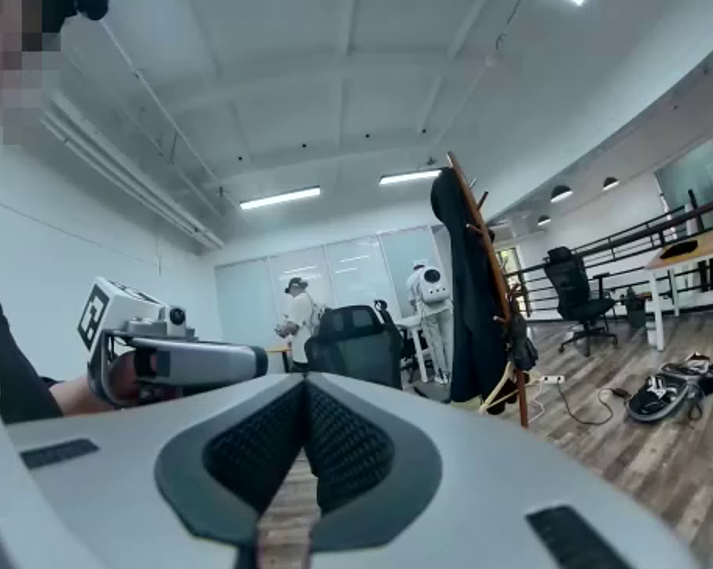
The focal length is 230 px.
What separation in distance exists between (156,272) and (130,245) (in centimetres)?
56.0

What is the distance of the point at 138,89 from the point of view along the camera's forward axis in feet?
4.431

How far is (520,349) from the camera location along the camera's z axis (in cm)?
85.3

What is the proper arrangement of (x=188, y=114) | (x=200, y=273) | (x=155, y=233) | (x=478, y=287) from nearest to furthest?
1. (x=478, y=287)
2. (x=188, y=114)
3. (x=155, y=233)
4. (x=200, y=273)

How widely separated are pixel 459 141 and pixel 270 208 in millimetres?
3957

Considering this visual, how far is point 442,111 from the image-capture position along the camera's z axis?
3267 millimetres

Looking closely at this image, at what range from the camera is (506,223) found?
4.815 meters

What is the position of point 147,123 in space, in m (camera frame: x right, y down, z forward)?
(-2.499, -1.970, 1.790)

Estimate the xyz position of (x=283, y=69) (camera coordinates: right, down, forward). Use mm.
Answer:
(-737, -2446, 1959)

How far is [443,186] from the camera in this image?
3.496 ft

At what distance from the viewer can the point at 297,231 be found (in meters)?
4.353

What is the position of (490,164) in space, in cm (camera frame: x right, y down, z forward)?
(271.4, -226.9, 410.8)

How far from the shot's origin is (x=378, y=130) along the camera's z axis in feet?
11.220

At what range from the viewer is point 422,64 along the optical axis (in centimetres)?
235.1

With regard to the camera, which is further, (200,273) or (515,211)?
(515,211)

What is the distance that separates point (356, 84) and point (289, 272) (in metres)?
3.216

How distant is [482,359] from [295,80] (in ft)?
10.557

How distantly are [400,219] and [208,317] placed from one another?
418.7cm

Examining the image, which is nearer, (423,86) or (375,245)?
(423,86)

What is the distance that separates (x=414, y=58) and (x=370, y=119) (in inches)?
43.53

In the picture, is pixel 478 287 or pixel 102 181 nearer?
pixel 478 287

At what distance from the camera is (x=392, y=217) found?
475.7 centimetres

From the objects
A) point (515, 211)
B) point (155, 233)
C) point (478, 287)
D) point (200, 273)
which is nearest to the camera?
point (478, 287)
